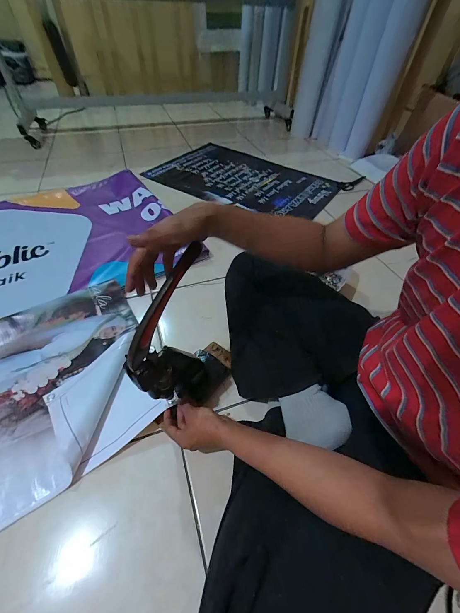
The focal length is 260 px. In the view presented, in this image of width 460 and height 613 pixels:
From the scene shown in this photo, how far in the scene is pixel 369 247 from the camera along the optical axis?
0.396 metres

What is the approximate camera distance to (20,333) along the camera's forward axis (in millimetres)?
661

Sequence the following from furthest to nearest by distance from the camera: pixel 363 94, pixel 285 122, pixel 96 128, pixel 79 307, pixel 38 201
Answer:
1. pixel 96 128
2. pixel 285 122
3. pixel 363 94
4. pixel 38 201
5. pixel 79 307

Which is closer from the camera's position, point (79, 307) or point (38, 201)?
point (79, 307)

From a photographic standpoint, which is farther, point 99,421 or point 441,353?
point 99,421

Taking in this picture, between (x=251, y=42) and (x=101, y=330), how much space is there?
2133mm

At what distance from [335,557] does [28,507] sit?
0.497 m

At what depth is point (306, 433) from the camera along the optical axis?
16.75 inches

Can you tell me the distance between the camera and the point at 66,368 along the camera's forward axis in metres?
0.613

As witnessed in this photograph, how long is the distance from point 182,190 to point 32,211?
25.40 inches

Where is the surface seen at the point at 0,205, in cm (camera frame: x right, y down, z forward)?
(-98.6, -43.5, 109.7)

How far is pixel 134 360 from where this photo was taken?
0.363 m

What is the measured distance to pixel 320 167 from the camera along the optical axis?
5.087 feet

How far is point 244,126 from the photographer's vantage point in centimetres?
187.4

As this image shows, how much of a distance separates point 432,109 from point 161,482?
1.980 meters

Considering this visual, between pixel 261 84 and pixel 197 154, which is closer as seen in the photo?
pixel 197 154

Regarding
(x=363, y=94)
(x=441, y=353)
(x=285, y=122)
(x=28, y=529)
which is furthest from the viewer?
(x=285, y=122)

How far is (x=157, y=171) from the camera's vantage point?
1323 millimetres

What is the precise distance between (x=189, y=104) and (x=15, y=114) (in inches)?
44.33

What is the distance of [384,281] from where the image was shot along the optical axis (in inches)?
30.47

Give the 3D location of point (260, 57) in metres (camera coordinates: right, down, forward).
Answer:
(0.204, -1.691, 1.735)

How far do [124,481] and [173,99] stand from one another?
2040 mm

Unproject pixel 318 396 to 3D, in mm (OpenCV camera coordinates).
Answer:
(159, 162, 460)
